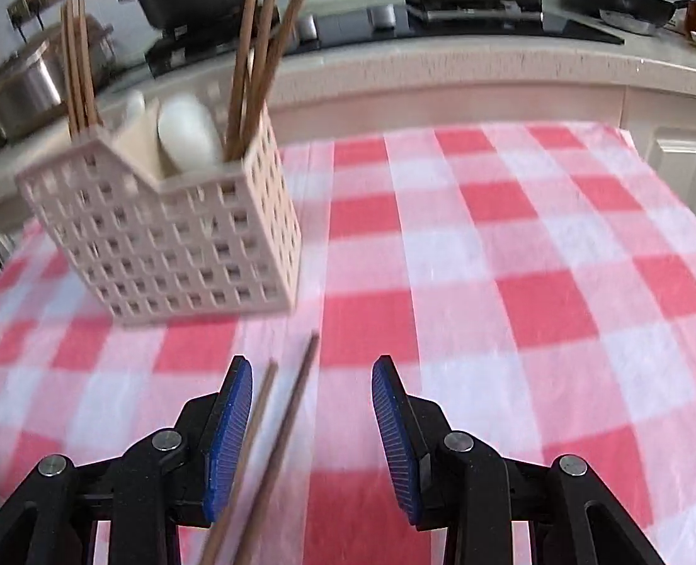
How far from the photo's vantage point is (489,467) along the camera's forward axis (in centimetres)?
7.0

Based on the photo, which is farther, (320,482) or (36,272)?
(36,272)

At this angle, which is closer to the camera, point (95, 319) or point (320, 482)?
point (320, 482)

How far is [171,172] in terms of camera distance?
21.9 centimetres

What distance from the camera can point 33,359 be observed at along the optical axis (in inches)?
9.78

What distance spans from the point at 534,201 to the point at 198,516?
0.315m

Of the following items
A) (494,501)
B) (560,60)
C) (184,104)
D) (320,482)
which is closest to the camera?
(494,501)

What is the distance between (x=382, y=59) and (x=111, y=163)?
0.967ft

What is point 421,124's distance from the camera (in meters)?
0.412

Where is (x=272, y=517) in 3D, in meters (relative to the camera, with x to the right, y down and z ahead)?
(-0.032, 0.110, 0.154)

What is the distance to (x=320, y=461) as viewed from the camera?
0.572 ft

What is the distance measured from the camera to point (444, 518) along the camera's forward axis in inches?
2.67

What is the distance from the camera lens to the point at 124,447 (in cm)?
18.7

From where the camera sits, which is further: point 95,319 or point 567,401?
point 95,319

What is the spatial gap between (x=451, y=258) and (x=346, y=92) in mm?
224

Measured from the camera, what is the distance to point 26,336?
0.271 meters

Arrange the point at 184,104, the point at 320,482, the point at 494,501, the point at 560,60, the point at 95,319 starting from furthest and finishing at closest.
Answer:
the point at 560,60 → the point at 95,319 → the point at 184,104 → the point at 320,482 → the point at 494,501

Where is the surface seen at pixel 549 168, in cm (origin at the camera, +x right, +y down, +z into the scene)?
(19.4, -10.5, 32.4)

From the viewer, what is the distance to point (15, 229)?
0.511 metres

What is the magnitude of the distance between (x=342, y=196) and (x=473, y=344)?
18.4 cm

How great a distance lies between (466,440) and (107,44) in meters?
1.024

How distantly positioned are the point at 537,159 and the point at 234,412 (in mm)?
361

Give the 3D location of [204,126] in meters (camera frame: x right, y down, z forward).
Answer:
(-0.084, -0.094, 0.208)
